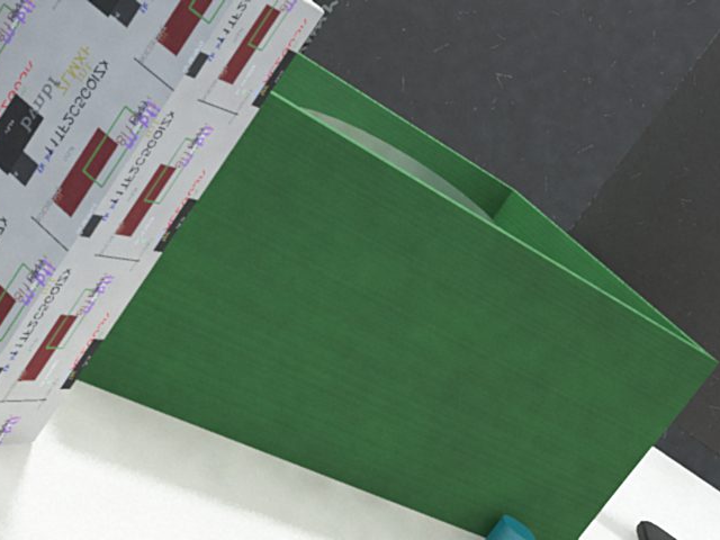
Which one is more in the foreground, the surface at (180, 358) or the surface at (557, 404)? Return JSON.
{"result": "surface at (180, 358)"}
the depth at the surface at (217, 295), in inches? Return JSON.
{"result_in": 25.1}
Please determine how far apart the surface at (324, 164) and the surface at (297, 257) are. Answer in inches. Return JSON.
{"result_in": 2.0}
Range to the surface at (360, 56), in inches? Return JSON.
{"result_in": 52.8}
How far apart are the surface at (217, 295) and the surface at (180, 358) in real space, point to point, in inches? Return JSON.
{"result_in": 1.5}
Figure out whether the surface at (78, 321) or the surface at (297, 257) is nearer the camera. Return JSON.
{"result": "surface at (78, 321)"}
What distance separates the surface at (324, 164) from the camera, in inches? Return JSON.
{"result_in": 24.7}
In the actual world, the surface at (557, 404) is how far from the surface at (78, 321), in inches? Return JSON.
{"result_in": 14.1}
